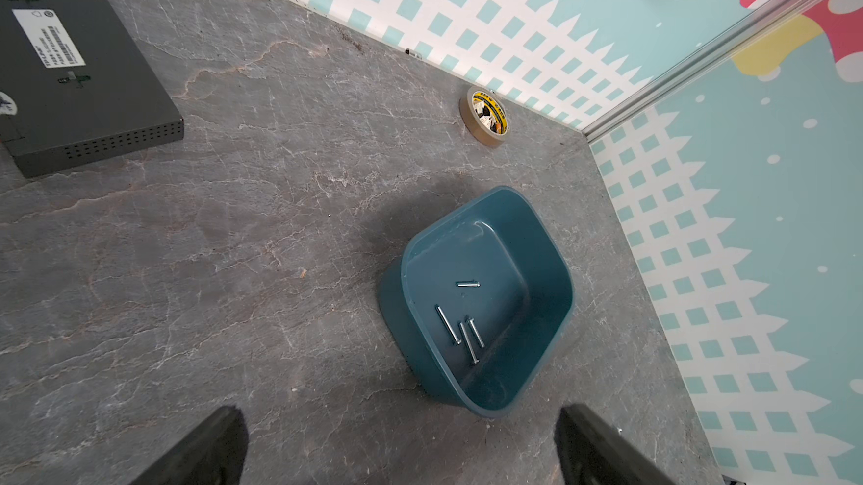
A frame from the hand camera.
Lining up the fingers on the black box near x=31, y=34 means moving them 0.245 meters left and 0.105 meters up.
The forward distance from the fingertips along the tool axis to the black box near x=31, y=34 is 0.192 meters.
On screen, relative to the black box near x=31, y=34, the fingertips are lower.
